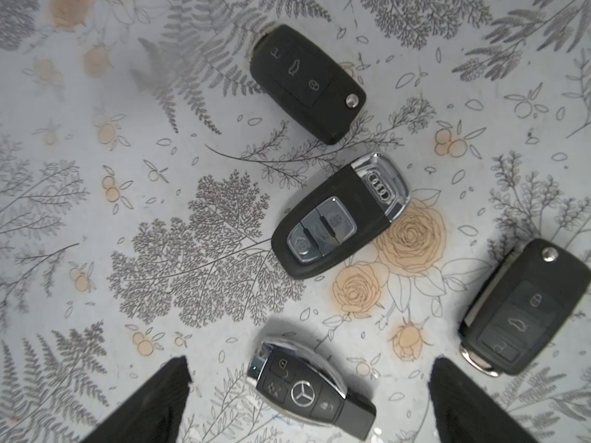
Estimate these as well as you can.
Before grasping the Audi key near (339, 220), does the gripper need to go left?
[a] No
[b] Yes
a
From the camera, how far is the Audi key near (339, 220)?
[a] 23.1 centimetres
[b] 14.7 centimetres
b
